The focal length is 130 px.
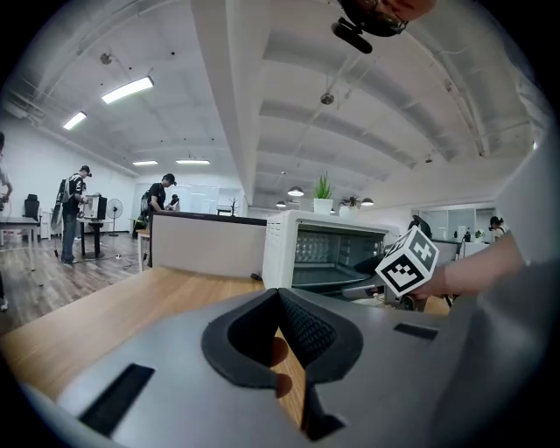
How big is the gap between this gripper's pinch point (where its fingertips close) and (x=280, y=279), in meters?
0.173

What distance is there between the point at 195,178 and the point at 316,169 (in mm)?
4685

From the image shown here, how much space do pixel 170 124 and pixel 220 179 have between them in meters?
2.576

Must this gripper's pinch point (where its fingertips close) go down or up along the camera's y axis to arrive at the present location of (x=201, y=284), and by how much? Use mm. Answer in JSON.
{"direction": "down", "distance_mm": 158}

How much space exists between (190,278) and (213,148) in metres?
4.778

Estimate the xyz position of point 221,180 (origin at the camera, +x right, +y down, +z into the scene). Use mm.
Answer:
(-2089, -1702, 4748)

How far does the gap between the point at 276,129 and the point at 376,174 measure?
439.2cm

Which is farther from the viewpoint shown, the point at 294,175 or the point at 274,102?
the point at 294,175

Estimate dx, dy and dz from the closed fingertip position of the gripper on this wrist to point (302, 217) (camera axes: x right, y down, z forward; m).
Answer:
(0.046, -0.069, 0.161)

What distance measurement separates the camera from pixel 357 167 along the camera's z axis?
169.12 inches

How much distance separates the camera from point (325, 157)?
13.377 feet

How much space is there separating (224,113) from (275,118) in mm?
2183

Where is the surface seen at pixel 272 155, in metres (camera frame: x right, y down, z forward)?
(-0.120, -2.348, 4.158)

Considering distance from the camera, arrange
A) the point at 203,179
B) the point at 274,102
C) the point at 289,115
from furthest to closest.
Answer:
the point at 203,179, the point at 289,115, the point at 274,102

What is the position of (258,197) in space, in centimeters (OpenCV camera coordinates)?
(-83.4, -130.5, 615.7)

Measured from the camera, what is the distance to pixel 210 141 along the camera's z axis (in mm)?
3545

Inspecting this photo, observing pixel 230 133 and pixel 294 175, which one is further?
pixel 294 175

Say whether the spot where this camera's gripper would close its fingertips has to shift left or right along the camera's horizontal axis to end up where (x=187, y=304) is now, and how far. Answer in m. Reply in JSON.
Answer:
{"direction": "left", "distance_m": 0.242}

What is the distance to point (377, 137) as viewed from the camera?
9.129 feet

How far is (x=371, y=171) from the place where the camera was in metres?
4.396

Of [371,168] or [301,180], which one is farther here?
[301,180]

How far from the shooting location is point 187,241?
1.641ft

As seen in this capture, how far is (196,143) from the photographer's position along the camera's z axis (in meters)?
3.554

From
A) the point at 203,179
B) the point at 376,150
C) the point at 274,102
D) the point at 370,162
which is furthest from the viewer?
the point at 203,179

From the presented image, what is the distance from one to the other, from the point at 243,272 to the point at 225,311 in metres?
0.503

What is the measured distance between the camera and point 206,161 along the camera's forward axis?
3.793 m

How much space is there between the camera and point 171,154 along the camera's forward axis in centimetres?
384.8
